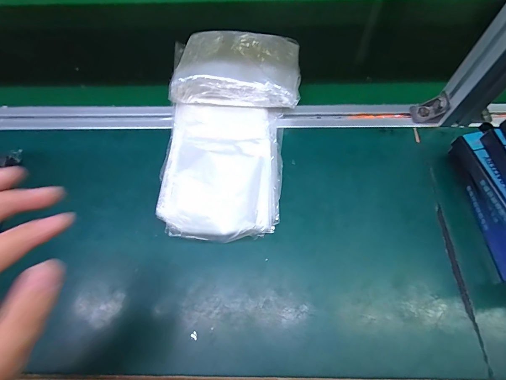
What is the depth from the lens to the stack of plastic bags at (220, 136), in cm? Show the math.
Edges: (241, 31), (218, 241)
Physical span across the line of sight ≈ 27.7 cm
Span in pixels = √((241 − 218)² + (241 − 31)²) = 211 px
Focal length ≈ 290 px
Depth = focal length × physical span / span in pixels = 290 × 27.7 / 211 = 38.1 cm
